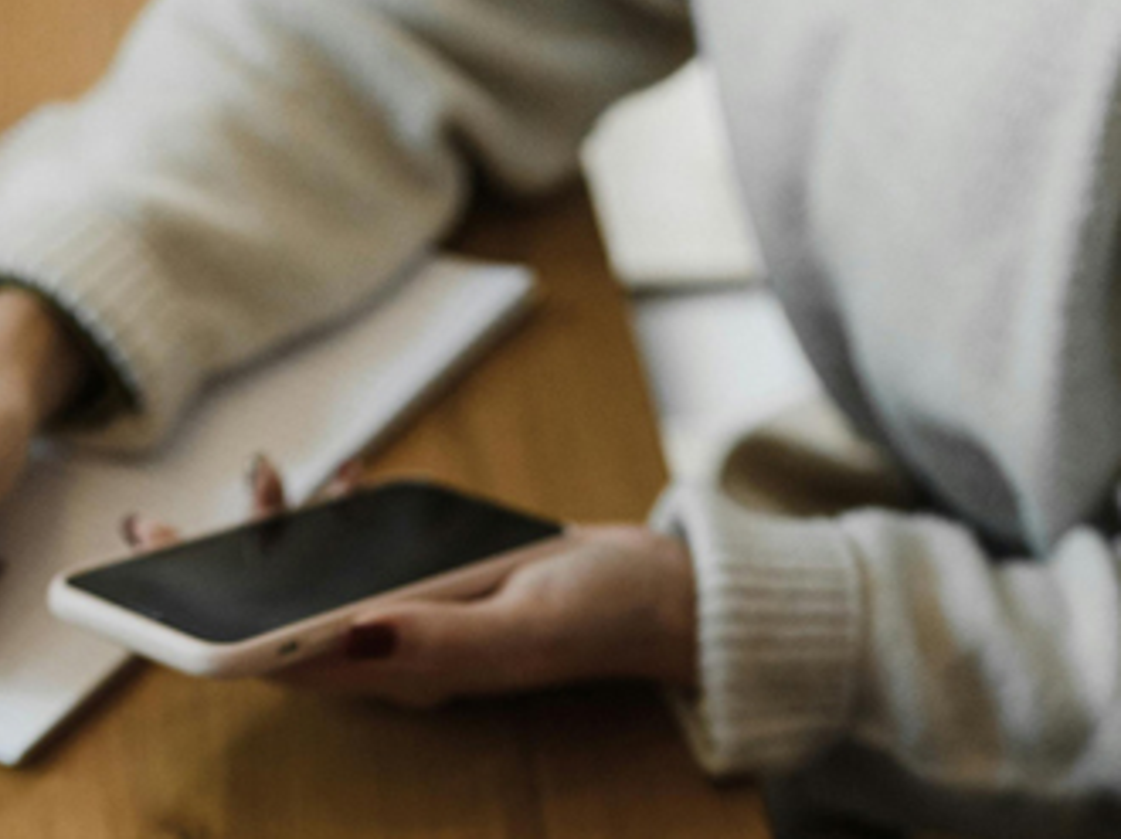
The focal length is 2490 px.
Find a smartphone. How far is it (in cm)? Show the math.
Position in the image: (300, 579)
Opposite edges: (56, 613), (558, 524)
Span in pixels = sqrt((558 - 56)^2 + (613 - 524)^2) = 510 px
Actual span: about 13.6 cm
Distance from the camera = focal length * actual span / span in pixels = 2490 * 13.6 / 510 = 66.4 cm
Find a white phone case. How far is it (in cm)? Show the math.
Position in the image: (273, 640)
Opposite edges: (56, 613), (565, 545)
Span in pixels = sqrt((565 - 56)^2 + (613 - 545)^2) = 514 px
Actual span: about 13.0 cm
Distance from the camera = focal length * actual span / span in pixels = 2490 * 13.0 / 514 = 63.0 cm
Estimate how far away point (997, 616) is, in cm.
70.4
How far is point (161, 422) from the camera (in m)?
0.747
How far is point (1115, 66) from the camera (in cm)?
69.3
